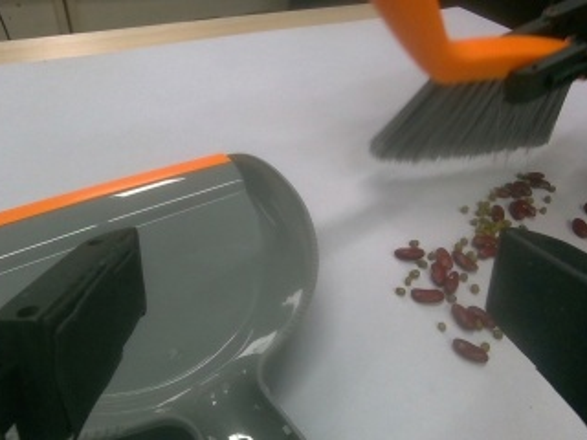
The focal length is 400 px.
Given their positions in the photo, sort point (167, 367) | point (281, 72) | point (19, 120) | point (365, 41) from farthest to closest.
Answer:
point (365, 41) > point (281, 72) > point (19, 120) > point (167, 367)

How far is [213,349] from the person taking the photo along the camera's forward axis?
169mm

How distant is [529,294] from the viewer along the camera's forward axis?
81 mm

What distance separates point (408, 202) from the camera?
0.264 metres

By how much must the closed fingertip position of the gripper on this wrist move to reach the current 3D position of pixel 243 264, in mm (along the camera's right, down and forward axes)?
(-30, 16, 90)

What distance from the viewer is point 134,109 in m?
0.290

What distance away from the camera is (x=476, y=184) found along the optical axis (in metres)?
0.291

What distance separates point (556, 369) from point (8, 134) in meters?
0.299

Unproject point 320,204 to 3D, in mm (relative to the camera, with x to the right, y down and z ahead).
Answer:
(16, -10, 249)

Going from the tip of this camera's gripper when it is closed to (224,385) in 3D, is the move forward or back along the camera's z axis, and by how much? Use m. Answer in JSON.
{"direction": "forward", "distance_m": 0.043}

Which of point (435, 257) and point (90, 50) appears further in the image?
point (90, 50)

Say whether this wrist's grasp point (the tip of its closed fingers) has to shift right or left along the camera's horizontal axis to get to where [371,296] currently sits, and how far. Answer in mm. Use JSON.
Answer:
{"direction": "right", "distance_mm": 35}

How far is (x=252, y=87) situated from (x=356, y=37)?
0.193m

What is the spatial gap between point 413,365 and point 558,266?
12.2cm

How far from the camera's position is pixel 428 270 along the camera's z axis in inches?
8.81

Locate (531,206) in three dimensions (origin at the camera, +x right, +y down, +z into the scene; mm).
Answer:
(164, -10, 282)

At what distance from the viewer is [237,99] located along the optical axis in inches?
12.70

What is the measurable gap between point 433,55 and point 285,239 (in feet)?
0.402

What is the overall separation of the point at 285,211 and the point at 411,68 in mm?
292

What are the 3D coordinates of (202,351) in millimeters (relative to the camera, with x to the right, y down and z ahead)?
(-39, 56, 167)

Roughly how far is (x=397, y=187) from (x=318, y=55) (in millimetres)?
207

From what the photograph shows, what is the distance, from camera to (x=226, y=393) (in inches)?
6.11

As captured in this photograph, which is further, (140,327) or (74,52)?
(74,52)

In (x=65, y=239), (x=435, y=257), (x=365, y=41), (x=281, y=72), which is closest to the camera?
(x=65, y=239)

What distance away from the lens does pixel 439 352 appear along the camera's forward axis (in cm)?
18.8

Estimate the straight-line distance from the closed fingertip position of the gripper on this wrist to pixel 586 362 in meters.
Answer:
0.066

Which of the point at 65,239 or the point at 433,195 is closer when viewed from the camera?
the point at 65,239
